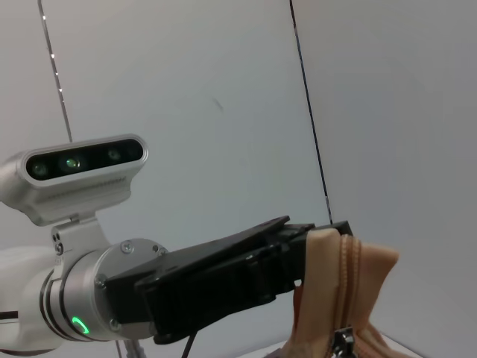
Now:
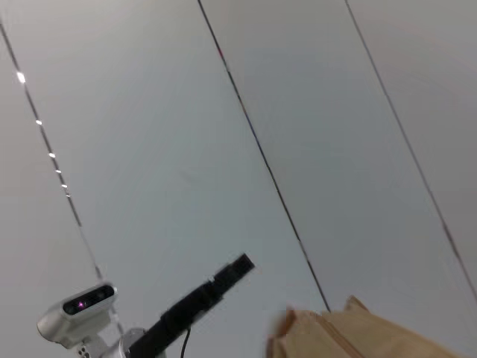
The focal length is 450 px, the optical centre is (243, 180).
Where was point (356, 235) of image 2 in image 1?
[403, 209]
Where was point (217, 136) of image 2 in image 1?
[255, 54]
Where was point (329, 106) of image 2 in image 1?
[409, 36]
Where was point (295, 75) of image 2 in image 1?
out of view
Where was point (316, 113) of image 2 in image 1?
[388, 43]
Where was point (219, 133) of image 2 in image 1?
[259, 51]
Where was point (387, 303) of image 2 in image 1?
[423, 297]
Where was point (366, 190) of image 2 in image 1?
[432, 156]
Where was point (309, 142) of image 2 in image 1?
[370, 80]
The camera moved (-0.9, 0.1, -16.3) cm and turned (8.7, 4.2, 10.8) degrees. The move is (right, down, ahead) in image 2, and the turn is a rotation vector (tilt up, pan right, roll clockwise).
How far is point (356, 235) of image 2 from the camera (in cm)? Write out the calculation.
Same point in image 1: (403, 209)
Lens distortion: small
Corrected for the turn = (403, 209) rotated by (-8.7, -4.2, -10.8) degrees = (378, 249)
Disparity in x = 378 - 356 = 22 px
Pixels from centre = 378 - 243 = 135 px
Depth = (focal length * move right - pixels from centre * move ahead) / disparity = (450 * (-0.9) - 135 * (-16.3)) / 22 = (-405 - (-2200.5)) / 22 = 1795.5 / 22 = 81.6 cm
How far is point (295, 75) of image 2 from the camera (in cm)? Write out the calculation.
Same point in image 1: out of view, so can't triangulate
Depth by eye: about 84.6 cm
